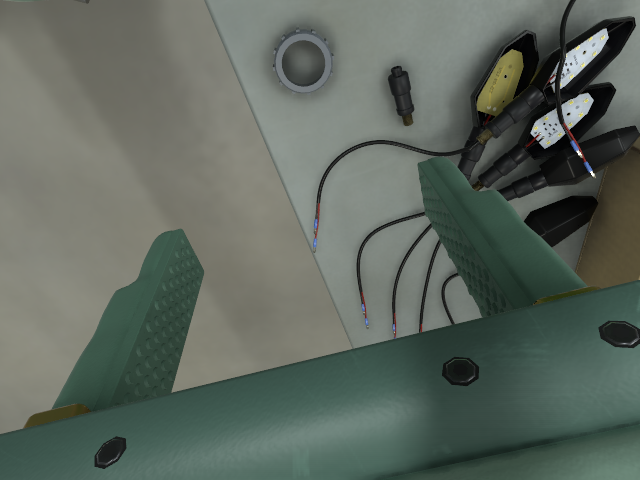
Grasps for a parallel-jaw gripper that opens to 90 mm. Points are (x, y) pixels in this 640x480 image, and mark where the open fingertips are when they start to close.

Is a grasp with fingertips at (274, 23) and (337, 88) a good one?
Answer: Yes

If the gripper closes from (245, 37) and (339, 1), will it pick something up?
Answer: No

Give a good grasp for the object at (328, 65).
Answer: [[262, 66], [344, 54]]

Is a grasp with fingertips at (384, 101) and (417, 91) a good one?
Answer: Yes

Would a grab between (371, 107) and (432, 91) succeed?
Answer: Yes

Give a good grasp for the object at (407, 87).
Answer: [[379, 102], [421, 89]]

